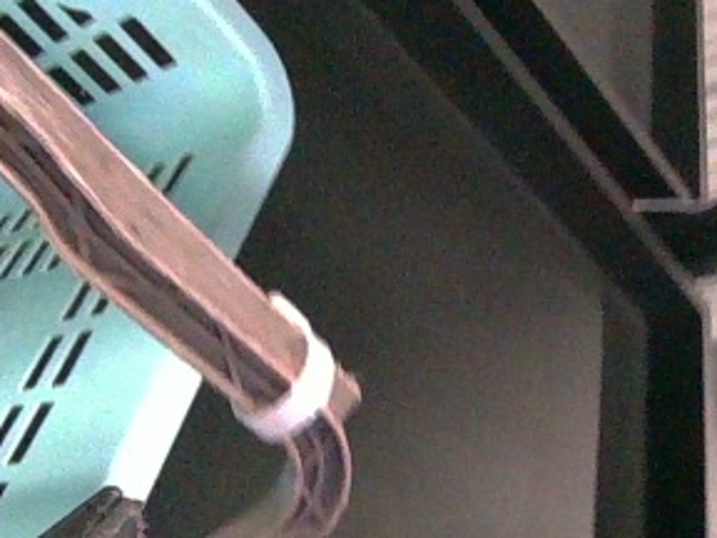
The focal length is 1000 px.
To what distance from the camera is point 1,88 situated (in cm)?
16.0

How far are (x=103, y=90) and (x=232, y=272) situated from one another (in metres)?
0.276

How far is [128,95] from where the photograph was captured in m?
0.438

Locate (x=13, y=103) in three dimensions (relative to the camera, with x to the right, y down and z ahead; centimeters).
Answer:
(-5.3, -2.6, 16.1)

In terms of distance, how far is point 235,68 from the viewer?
0.404m

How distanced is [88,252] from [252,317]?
0.110 ft

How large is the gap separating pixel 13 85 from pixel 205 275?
4.5 cm

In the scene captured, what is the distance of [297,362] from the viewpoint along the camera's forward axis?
201 millimetres

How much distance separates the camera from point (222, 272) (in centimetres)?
18.7

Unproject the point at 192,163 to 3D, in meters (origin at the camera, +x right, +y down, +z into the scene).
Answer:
(-0.067, -0.043, 0.421)

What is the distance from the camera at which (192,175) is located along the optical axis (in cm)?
41.5

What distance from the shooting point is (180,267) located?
7.02 inches

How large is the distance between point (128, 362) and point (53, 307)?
0.066m

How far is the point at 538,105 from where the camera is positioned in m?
0.886

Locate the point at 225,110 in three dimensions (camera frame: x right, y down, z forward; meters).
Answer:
(-0.054, -0.065, 0.417)

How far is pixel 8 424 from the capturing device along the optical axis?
33.0cm
